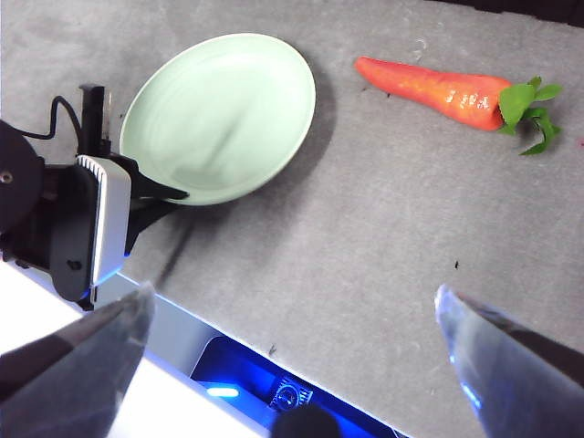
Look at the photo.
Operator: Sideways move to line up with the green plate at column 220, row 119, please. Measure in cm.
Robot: left by 8.1
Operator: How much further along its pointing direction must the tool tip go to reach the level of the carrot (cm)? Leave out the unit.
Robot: 20.4
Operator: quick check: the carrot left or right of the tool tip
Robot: right
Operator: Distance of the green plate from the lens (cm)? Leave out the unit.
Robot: 42.7
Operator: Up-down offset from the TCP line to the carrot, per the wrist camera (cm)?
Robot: up by 4.1
